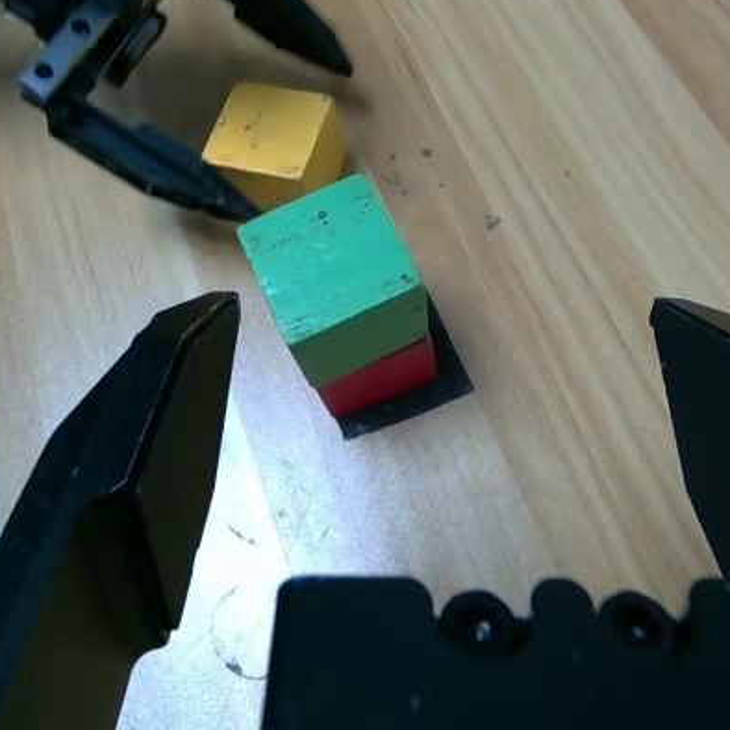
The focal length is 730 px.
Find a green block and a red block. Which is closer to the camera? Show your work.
Green block: at (330, 258), depth ≈ 20.6 cm
Red block: at (408, 367), depth ≈ 24.4 cm
Comparison: 20.6 < 24.4
Closer: green block
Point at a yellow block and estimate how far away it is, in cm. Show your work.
Position in the image: (276, 145)
Edge pixels: (254, 200), (305, 91)
Size in pixels = √((305 − 254)² + (200 − 91)²) = 120 px
True size ≈ 4.6 cm
Depth = focal length × true size / size in pixels = 730 × 4.6 / 120 = 28.0 cm
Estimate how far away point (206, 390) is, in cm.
10.9
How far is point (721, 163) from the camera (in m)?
0.294
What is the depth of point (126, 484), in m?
0.079
